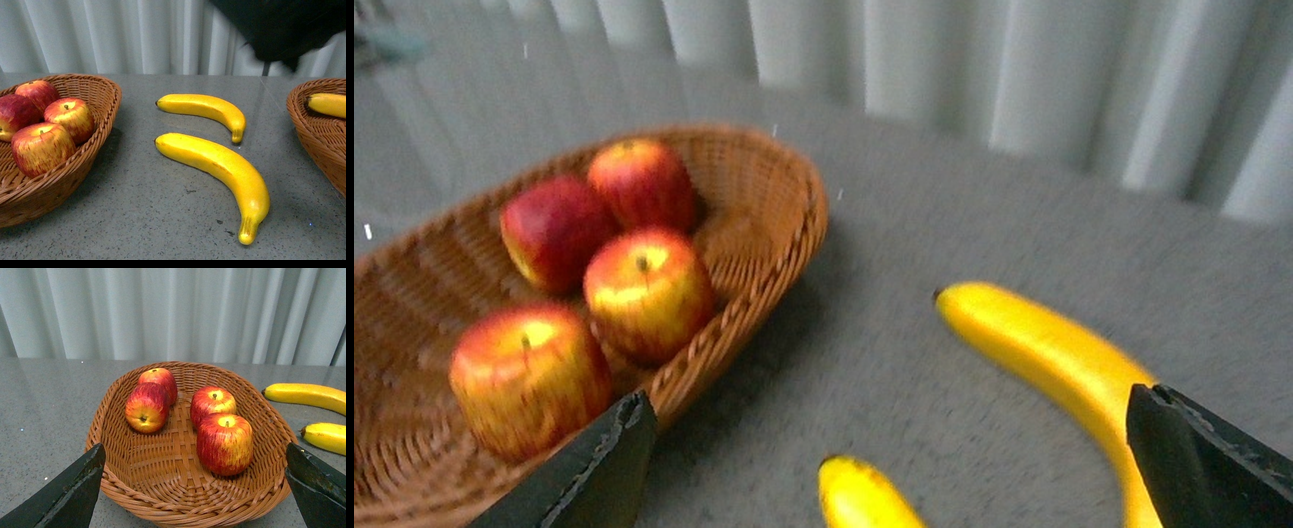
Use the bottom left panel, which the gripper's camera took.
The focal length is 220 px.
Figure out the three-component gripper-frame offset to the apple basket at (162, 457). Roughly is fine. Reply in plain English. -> 2 centimeters to the left, 14 centimeters down and 13 centimeters forward from the fingertips.
